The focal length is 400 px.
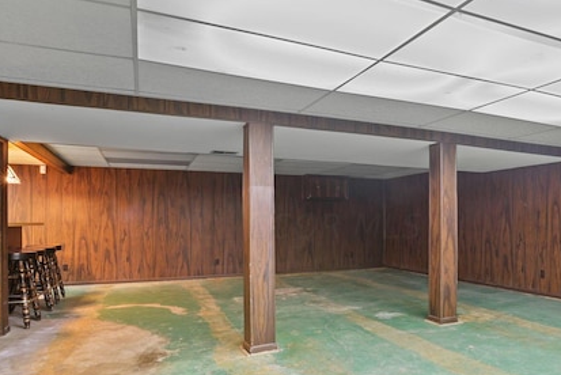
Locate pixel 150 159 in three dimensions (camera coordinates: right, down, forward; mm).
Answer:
(-2015, -406, 6722)

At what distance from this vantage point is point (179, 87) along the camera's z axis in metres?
2.98

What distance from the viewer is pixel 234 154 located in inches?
210

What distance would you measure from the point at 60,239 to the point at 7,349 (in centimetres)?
422

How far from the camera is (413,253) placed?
8.26 m

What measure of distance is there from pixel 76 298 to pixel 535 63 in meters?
6.51

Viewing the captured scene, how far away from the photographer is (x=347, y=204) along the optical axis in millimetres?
9230

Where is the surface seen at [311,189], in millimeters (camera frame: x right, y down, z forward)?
(732, 68, 8739)

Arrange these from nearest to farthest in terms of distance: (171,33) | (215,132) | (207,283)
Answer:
(171,33) < (215,132) < (207,283)

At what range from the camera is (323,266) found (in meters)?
8.89

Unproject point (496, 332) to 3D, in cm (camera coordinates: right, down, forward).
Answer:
(216, 144, 358)

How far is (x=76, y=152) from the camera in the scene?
6.20 meters

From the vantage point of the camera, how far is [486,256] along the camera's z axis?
6.45m

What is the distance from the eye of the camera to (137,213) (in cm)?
803

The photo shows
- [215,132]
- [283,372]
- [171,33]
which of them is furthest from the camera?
[215,132]

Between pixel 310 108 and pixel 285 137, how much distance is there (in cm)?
84

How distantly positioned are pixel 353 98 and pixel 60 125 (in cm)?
260

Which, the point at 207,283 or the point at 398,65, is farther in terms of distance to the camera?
the point at 207,283

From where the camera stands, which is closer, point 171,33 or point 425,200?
point 171,33

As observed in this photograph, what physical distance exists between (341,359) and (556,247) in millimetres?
4132

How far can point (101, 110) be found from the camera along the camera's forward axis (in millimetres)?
3300

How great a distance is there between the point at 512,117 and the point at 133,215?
6.77 meters

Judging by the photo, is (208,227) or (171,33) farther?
(208,227)
